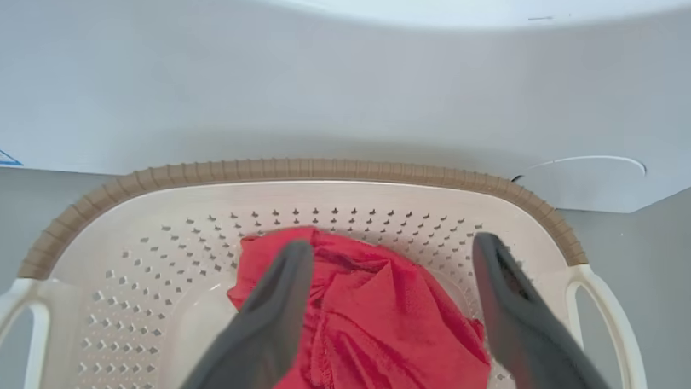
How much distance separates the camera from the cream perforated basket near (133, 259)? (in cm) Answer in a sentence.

The distance from the camera to the cream perforated basket near (133, 259) is 26.5 cm.

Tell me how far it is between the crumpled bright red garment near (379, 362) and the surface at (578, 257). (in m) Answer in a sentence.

The segment joining the crumpled bright red garment near (379, 362) and the surface at (578, 257) has a length of 0.129 m.

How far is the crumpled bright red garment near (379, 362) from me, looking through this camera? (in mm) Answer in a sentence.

The distance from the camera to the crumpled bright red garment near (379, 362) is 249 mm.

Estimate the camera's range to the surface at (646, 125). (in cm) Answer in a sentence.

Looking through the camera, the surface at (646, 125) is about 23.7 cm away.

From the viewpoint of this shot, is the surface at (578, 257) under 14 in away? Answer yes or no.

Yes.

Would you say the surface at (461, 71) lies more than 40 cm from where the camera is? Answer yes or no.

No.

